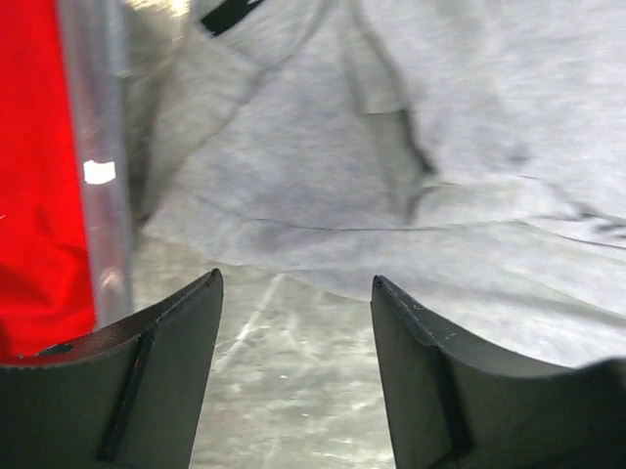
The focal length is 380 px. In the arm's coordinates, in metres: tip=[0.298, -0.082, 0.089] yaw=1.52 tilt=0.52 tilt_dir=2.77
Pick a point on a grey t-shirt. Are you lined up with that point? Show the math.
Grey t-shirt: at (392, 167)
Going straight down, the gripper lands at: (278, 216)
Gap right in the image ≈ 0.067 m
Gap up in the image ≈ 0.026 m
Image right, in the arm's axes = (cos(yaw), sin(yaw)) = (cos(1.52), sin(1.52)) = (0.051, 0.999)
Image up, in the arm's axes = (-sin(yaw), cos(yaw)) = (-0.999, 0.051)
Move = gap right × image right + gap up × image up = 0.067 × (0.051, 0.999) + 0.026 × (-0.999, 0.051) = (-0.023, 0.068) m
Target = tip + move = (0.298, -0.082) + (-0.023, 0.068) = (0.275, -0.014) m
Length of the move = √((-0.023)² + 0.068²) = 0.072 m
Lined up (within 0.02 m)? 0.072 ≥ 0.02, so no
